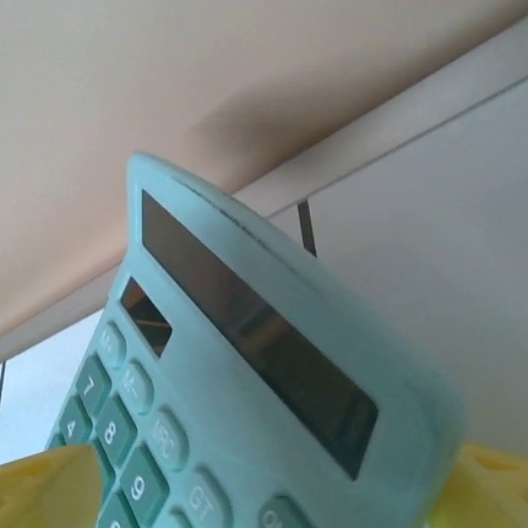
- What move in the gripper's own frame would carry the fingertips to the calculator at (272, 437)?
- Right: 0.2 centimetres, up: 1.1 centimetres, back: 0.4 centimetres.
